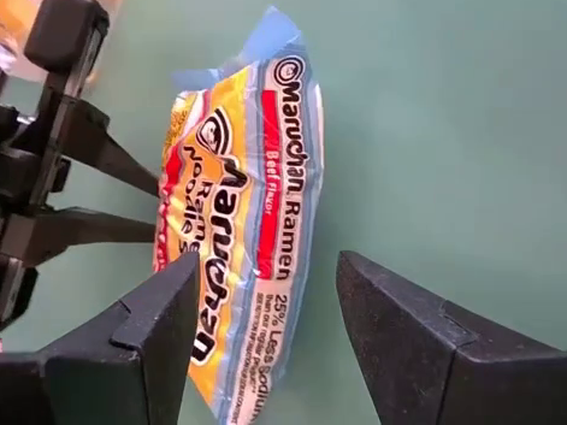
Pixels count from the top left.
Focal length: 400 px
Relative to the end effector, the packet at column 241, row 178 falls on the left.
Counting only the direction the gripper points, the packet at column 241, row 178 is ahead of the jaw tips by 36 mm.
